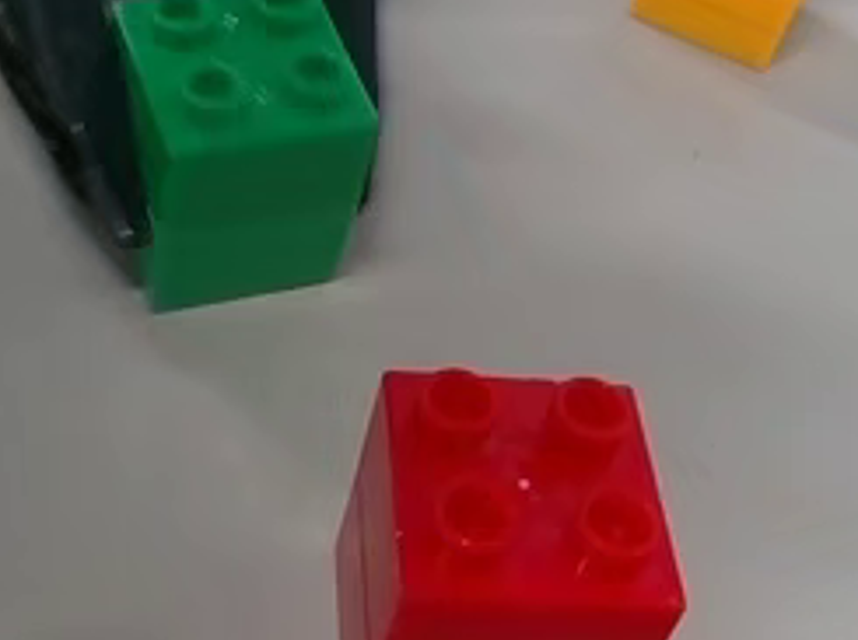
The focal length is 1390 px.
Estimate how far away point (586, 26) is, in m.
0.269
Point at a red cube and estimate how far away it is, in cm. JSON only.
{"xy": [502, 561], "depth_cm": 14.5}
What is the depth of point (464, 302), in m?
0.211
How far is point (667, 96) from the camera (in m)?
0.257
